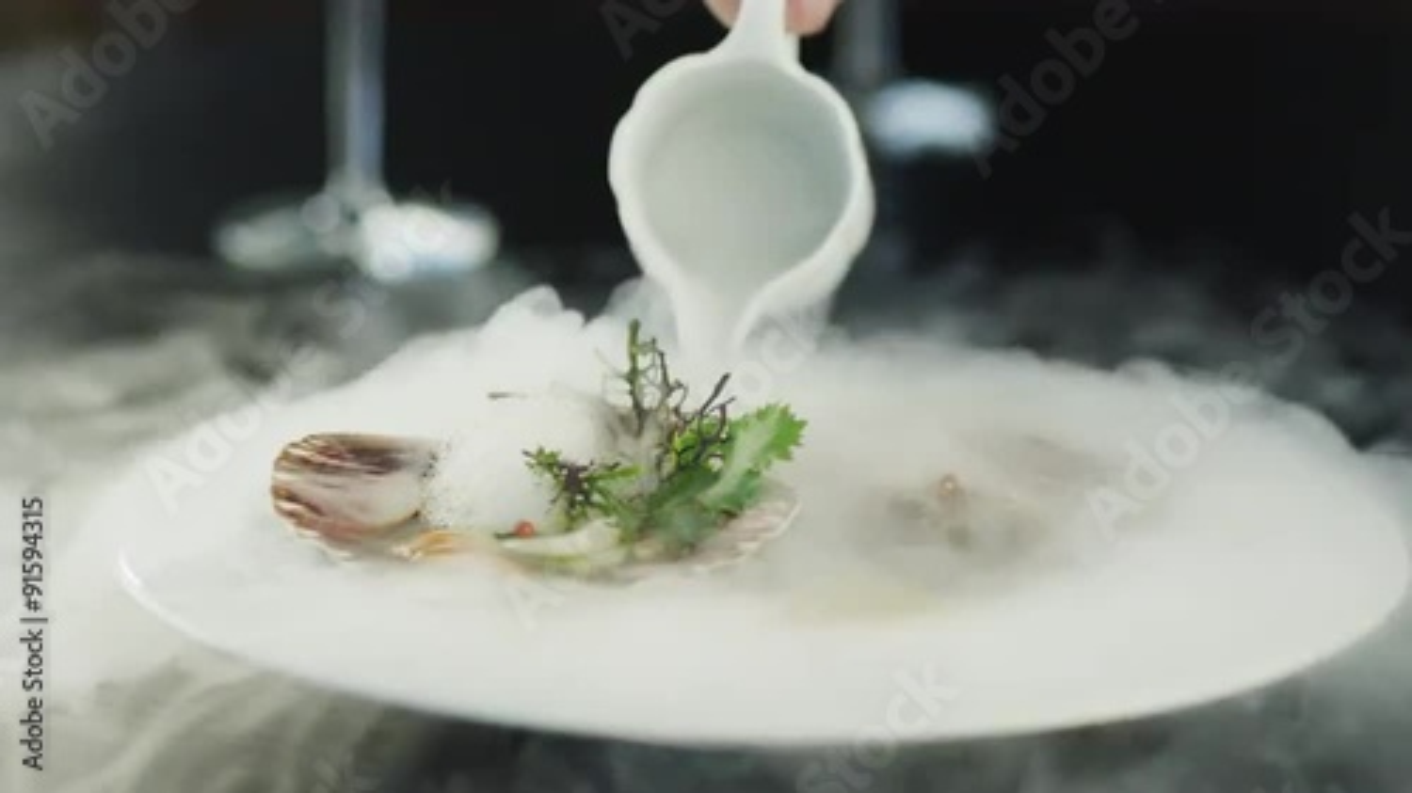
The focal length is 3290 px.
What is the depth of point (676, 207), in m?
0.769
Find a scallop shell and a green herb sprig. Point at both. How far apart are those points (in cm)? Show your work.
Scallop shell: at (396, 495), depth ≈ 74.2 cm
Green herb sprig: at (676, 458), depth ≈ 74.0 cm
Offset in the image plane ≈ 6.4 cm
Depth offset = 74.2 − 74.0 = 0.2 cm
Total distance = √(offset in the image plane² + depth offset²) = √(6.4² + 0.2²) = 6.4 cm
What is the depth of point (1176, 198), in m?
0.790
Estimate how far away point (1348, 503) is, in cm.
75.4
